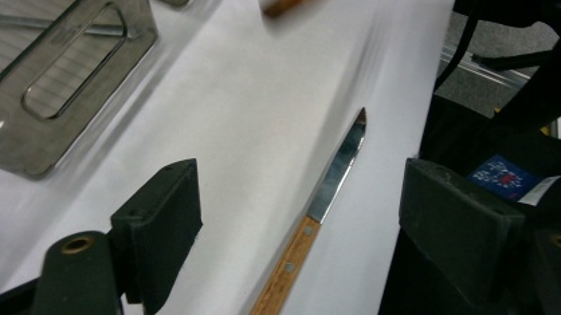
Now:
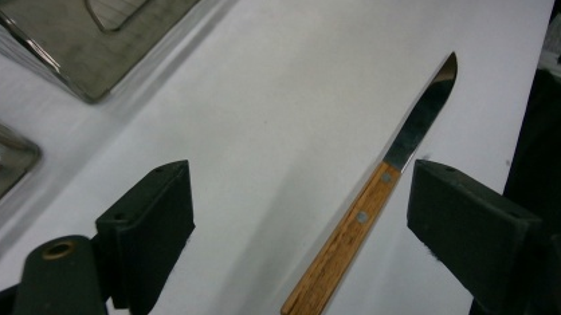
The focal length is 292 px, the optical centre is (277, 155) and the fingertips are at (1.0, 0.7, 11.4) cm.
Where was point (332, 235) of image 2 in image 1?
[266, 284]
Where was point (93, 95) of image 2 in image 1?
[37, 171]
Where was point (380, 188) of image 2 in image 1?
[304, 240]
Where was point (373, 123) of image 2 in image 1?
[299, 179]
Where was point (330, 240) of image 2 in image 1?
[265, 290]
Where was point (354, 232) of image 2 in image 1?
[284, 281]
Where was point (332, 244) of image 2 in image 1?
[266, 294]
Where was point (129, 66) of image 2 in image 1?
[72, 138]
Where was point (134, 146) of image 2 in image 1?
[85, 219]
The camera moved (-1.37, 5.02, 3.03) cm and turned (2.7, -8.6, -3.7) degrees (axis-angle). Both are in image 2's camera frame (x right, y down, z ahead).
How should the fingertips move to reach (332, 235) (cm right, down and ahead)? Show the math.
In image 1: (266, 284)
Lens distortion: small
Corrected for the turn = (266, 284) rotated by (-2.7, 8.6, 3.7) degrees = (301, 302)
Parallax in y = 302 − 235 = 67 px
Pixels from centre = 302 − 155 = 147 px
Depth = (focal length × move down − pixels from centre × move ahead) / parallax = (292 × 5.02 − 147 × 3.03) / 67 = (1465.84 − 445.41) / 67 = 1020.43 / 67 = 15.2 cm
Right of the camera = (x − centre x) × depth / focal length = (332 − 277) × 15.2 / 292 = 2.9 cm
Down from the camera = (y − centre y) × depth / focal length = (235 − 155) × 15.2 / 292 = 4.2 cm
Offset = (right, down, depth) − fingertips = (2.9, 4.2, 15.2) − (1.0, 0.7, 11.4) = (1.9, 3.5, 3.8) cm
Between the fingers? no
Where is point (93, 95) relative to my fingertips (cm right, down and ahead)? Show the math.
In image 1: (37, 171)
Lens distortion: small
Corrected for the turn = (37, 171) rotated by (-2.7, 8.6, 3.7) degrees = (101, 170)
Parallax in y = 170 − 95 = 75 px
Pixels from centre = 170 − 155 = 15 px
Depth = (focal length × move down − pixels from centre × move ahead) / parallax = (292 × 5.02 − 15 × 3.03) / 75 = (1465.84 − 45.45) / 75 = 1420.39 / 75 = 18.9 cm
Right of the camera ≈ -12.1 cm
Down from the camera ≈ -3.9 cm
Offset = (right, down, depth) − fingertips = (-12.1, -3.9, 18.9) − (1.0, 0.7, 11.4) = (-13.1, -4.6, 7.5) cm
Between the fingers? no
